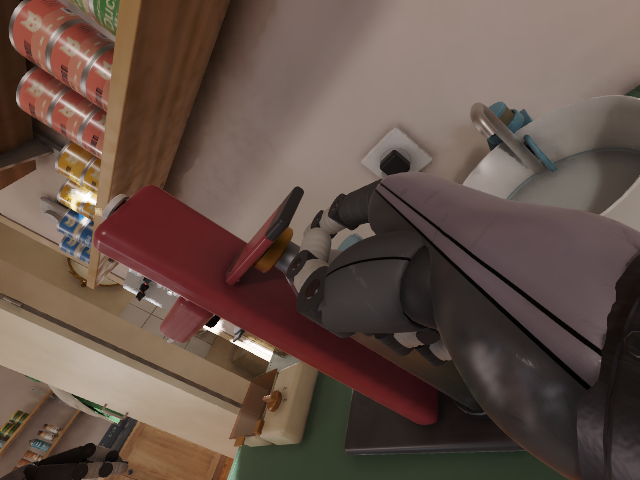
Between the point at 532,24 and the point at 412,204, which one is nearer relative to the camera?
the point at 412,204

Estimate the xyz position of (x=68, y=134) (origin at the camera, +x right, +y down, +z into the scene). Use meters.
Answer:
(-0.325, -0.136, 0.390)

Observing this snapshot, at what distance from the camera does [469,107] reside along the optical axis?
16.97 inches

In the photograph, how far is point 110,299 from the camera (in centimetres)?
200.1

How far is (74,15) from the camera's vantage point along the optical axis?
13.06 inches

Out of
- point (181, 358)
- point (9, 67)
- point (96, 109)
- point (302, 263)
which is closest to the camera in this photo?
point (302, 263)

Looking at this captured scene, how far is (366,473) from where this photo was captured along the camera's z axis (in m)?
0.374

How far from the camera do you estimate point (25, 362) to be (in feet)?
5.645

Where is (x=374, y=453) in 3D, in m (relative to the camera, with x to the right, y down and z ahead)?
(0.066, 0.257, 0.364)

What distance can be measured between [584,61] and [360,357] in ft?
1.449

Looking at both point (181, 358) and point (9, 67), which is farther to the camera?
point (181, 358)

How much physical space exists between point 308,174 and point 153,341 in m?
1.584

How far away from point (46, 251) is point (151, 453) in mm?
1747

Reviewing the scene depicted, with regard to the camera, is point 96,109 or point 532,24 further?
point 96,109

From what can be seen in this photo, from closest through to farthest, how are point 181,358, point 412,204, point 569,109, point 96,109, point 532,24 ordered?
1. point 412,204
2. point 569,109
3. point 532,24
4. point 96,109
5. point 181,358

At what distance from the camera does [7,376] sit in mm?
2478

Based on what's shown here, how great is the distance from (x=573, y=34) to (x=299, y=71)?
0.342m

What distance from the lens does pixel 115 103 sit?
0.324 m

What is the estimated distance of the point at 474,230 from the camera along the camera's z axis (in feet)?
0.210

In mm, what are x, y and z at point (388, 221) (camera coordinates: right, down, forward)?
(23, -6, 101)

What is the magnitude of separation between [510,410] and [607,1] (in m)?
0.489

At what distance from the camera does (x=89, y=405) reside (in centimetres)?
206.5

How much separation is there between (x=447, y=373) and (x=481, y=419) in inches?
2.97
